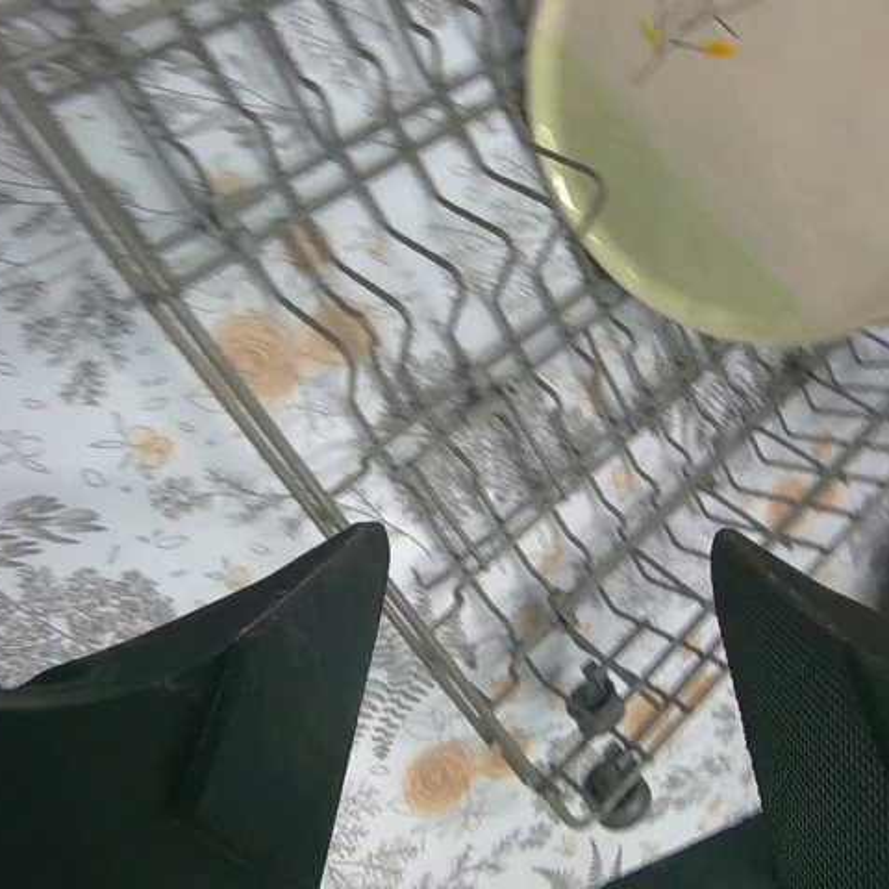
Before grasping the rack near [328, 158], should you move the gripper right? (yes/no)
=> No
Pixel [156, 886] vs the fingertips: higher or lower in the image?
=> Lower
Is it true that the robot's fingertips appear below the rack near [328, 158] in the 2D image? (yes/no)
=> Yes
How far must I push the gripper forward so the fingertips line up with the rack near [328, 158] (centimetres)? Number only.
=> 20.8
